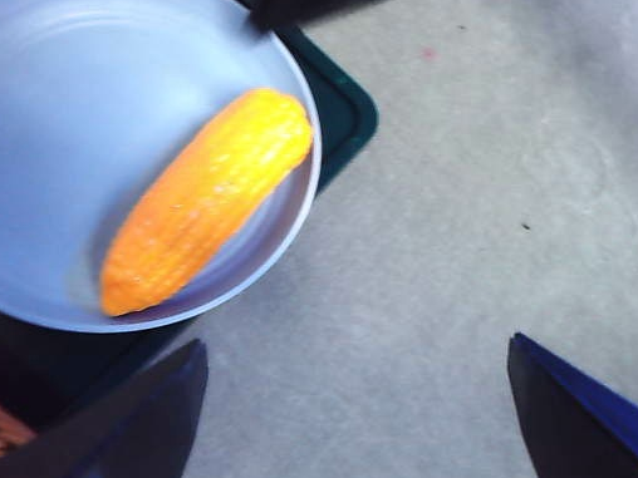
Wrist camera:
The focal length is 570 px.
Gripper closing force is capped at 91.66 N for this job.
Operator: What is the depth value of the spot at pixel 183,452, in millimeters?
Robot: The spot at pixel 183,452 has a depth from the camera of 114 millimeters.
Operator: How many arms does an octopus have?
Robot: Eight
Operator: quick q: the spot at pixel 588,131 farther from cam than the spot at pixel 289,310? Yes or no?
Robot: yes
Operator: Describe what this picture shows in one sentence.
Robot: A yellow-orange ear of corn, apparently a toy, lies in a round pale blue dish, with dark gripper fingers showing at the edges of the view.
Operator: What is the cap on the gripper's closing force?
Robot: 91.66 N
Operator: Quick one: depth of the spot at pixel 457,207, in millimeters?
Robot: The distance between the lens and the spot at pixel 457,207 is 354 millimeters.
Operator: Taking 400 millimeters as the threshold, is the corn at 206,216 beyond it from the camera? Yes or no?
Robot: no
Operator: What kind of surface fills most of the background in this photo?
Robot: A plain grey, concrete-like surface
